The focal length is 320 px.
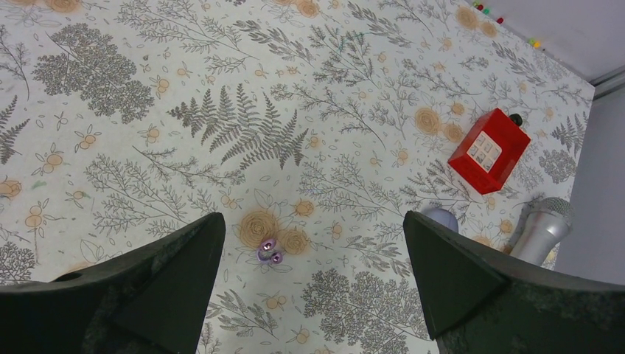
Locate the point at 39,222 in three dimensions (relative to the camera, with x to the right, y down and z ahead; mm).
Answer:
(-261, 39, 298)

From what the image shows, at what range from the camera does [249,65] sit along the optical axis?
387 millimetres

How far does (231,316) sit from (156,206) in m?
0.136

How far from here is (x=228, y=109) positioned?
0.368 metres

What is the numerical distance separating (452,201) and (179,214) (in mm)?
328

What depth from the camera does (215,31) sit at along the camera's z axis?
38.7 cm

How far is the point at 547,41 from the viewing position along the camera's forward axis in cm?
53.0

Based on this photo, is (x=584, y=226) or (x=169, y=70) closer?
(x=169, y=70)

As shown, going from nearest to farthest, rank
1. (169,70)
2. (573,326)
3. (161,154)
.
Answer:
(573,326) < (161,154) < (169,70)

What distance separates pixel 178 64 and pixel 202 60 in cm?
2.7

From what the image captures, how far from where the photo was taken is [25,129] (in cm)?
31.4

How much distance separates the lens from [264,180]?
0.359 m

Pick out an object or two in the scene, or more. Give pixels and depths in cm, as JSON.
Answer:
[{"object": "silver microphone", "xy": [542, 229], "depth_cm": 39.2}, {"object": "red box", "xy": [488, 151], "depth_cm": 44.2}]

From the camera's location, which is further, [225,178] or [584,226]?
[584,226]

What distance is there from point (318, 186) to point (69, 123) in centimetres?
26.9

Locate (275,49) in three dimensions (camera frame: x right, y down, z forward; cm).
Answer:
(-5.1, -16.5, 40.1)

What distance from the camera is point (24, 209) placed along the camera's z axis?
0.298m

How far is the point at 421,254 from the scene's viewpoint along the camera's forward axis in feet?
0.414
